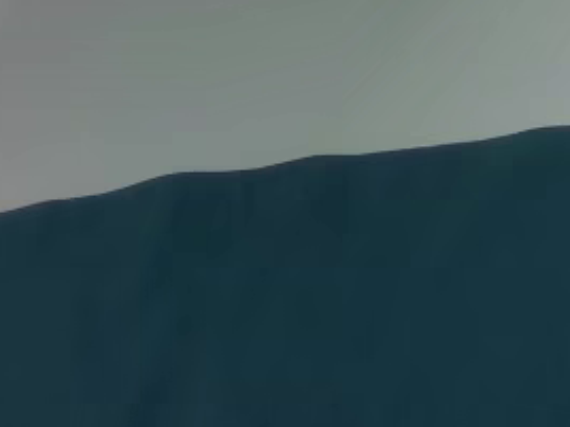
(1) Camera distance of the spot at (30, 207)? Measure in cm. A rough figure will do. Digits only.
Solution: 65
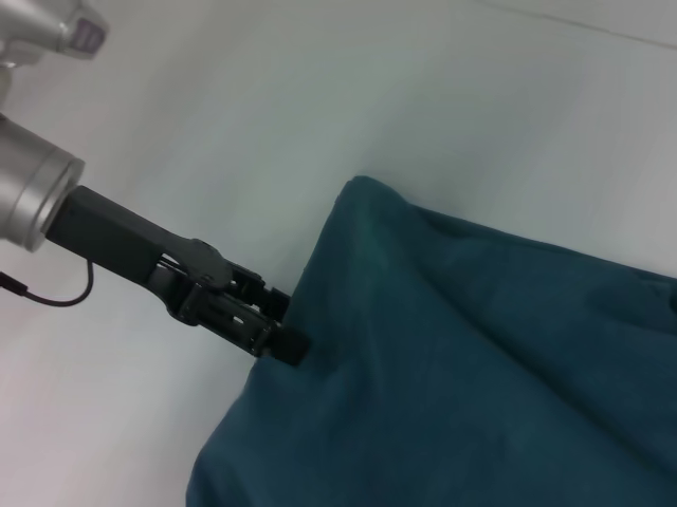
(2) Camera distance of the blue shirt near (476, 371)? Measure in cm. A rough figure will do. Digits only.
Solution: 36
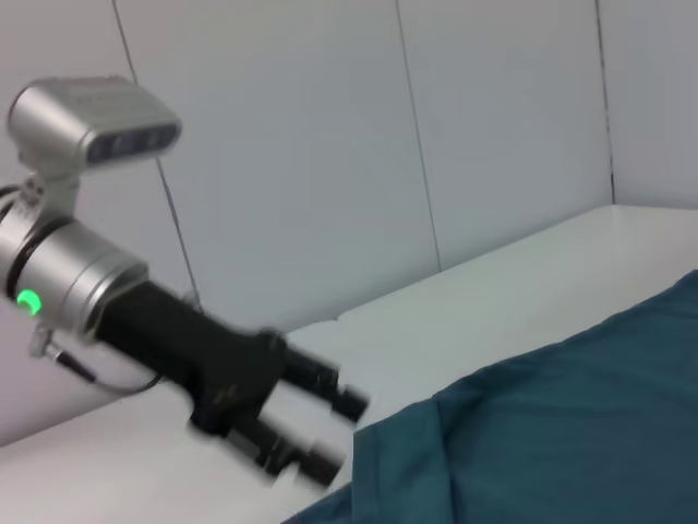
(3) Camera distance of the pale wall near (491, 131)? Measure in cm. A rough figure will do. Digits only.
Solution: 106
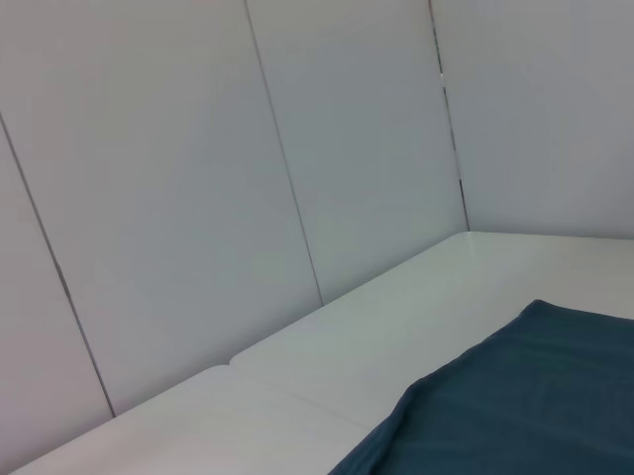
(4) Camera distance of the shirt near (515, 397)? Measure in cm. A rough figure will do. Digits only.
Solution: 65
